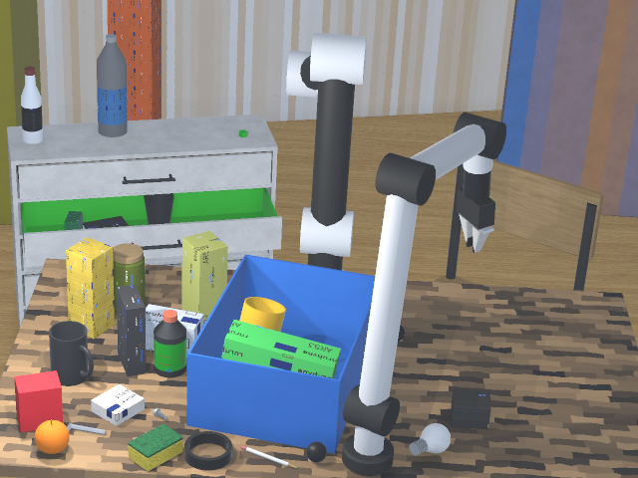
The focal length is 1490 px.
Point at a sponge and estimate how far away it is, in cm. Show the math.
Location: (156, 447)
Edge pixels: (132, 459), (178, 434)
Size in pixels = √((178 − 132)² + (459 − 434)²) = 52 px
Physical size ≈ 9.9 cm
Distance = focal length × physical size ÷ size in pixels = 1490 × 9.9 ÷ 52 = 283.7 cm
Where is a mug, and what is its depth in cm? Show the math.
Location: (70, 353)
Edge pixels: (63, 322), (75, 385)
Size in pixels = √((75 − 63)² + (385 − 322)²) = 64 px
Physical size ≈ 13.0 cm
Distance = focal length × physical size ÷ size in pixels = 1490 × 13.0 ÷ 64 = 302.7 cm
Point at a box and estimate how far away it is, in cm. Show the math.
Location: (131, 330)
Edge pixels: (131, 285), (131, 375)
Size in pixels = 375 − 285 = 90 px
Physical size ≈ 18.7 cm
Distance = focal length × physical size ÷ size in pixels = 1490 × 18.7 ÷ 90 = 309.6 cm
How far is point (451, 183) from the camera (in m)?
5.772
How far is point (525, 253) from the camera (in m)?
5.325
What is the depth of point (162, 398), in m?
3.010
